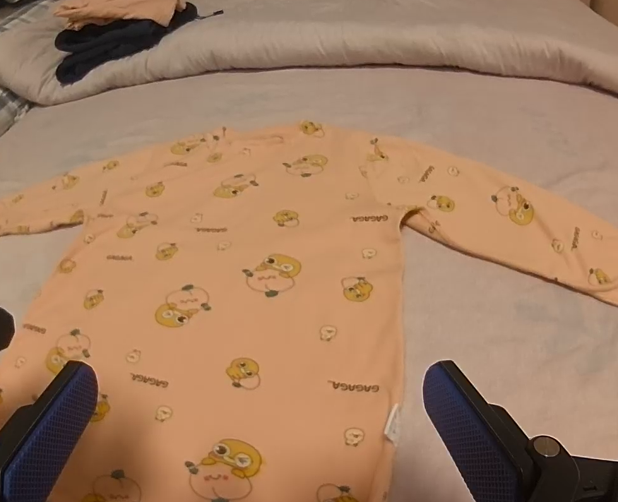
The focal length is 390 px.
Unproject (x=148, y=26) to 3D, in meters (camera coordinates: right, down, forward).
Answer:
(-0.296, -0.434, 0.610)

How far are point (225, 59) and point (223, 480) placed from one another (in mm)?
636

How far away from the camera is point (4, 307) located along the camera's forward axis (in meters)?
0.312

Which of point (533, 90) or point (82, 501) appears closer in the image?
point (82, 501)

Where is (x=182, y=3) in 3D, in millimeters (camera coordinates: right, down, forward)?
(-248, -521, 662)

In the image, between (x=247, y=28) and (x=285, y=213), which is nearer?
(x=285, y=213)

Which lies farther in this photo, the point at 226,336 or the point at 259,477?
the point at 226,336

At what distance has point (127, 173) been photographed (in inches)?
17.41

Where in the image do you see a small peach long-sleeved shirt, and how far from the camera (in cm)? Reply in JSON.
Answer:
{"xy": [238, 298], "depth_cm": 29.0}

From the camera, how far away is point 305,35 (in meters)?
0.565

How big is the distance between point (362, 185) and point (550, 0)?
2.800ft

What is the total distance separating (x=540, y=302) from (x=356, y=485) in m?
0.190

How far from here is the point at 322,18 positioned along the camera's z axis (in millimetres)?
604

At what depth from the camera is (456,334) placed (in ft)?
0.834

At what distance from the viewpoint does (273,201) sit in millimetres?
368

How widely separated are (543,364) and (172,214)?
1.177 ft

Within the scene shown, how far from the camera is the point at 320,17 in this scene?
0.615 meters

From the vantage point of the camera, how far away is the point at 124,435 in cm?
21.6
